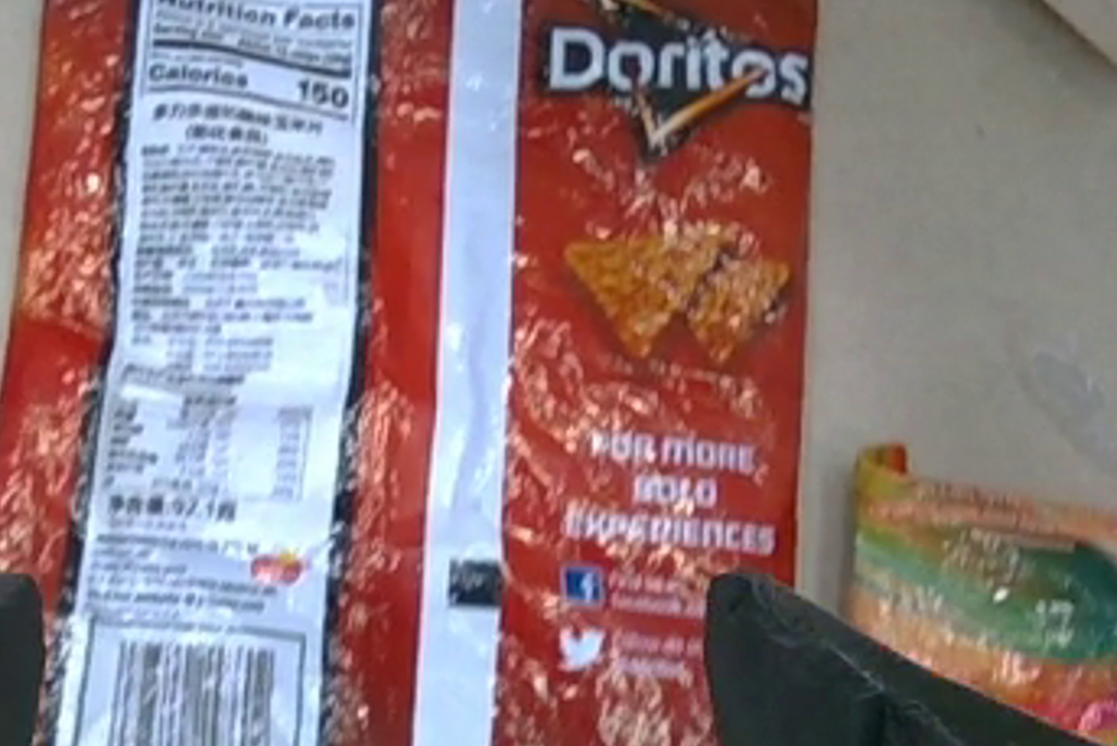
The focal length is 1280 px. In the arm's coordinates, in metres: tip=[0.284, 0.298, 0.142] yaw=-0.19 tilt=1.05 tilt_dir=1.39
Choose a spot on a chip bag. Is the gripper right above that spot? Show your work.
Chip bag: pixel (405, 369)
Going straight down, the gripper lands at: (385, 625)
Error right in the image ≈ 0.004 m
Error up in the image ≈ 0.053 m
Image right, in the arm's axes = (cos(yaw), sin(yaw)) = (cos(-0.19), sin(-0.19)) = (0.982, -0.189)
Image up, in the arm's axes = (-sin(yaw), cos(yaw)) = (0.189, 0.982)
Move = error right · image right + error up · image up = 0.004 · (0.982, -0.189) + 0.053 · (0.189, 0.982) = (0.014, 0.051) m
Target = tip + move = (0.284, 0.298) + (0.014, 0.051) = (0.298, 0.349) m
Length of the move = √(0.014² + 0.051²) = 0.053 m
Lined up (within 0.02 m)? 0.053 ≥ 0.02, so no
